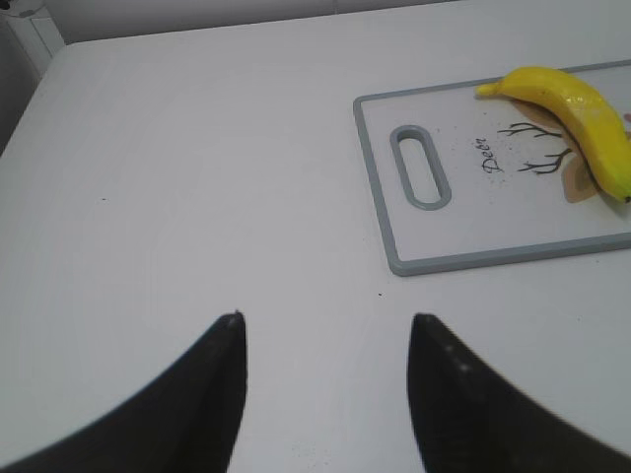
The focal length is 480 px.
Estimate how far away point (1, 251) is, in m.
0.444
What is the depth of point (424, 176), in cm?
45.0
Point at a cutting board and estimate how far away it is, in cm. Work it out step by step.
Position in the image: (471, 192)
Edge pixels: (371, 188), (583, 159)
Span in the image = √((583 − 371)² + (188 − 159)²) = 214 px
Real span ≈ 19.1 cm
Distance = focal length × real span / span in the image = 480 × 19.1 / 214 = 42.8 cm
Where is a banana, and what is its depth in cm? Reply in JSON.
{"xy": [577, 103], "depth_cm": 44.3}
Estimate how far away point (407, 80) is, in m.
0.546
